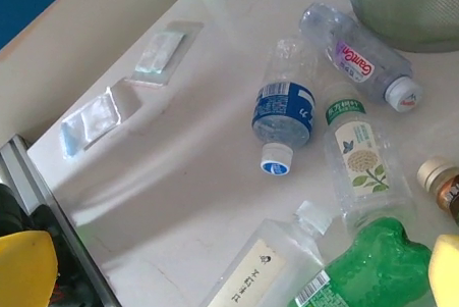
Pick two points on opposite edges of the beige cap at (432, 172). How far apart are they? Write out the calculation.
Real size ≈ 2.9 cm
Edge pixels: (420, 182), (448, 160)
Size in the image = √((448 - 420)² + (182 - 160)²) = 36 px
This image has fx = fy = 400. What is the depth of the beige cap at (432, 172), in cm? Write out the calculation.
Distance from the camera = focal length · real size / size in the image = 400 · 2.9 / 36 = 32.2 cm
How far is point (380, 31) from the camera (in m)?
0.461
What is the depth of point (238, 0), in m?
0.663
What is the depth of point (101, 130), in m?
0.612
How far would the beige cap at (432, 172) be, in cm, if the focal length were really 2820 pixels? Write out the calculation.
Distance from the camera = focal length · real size / size in the image = 2820 · 2.9 / 36 = 227.2 cm
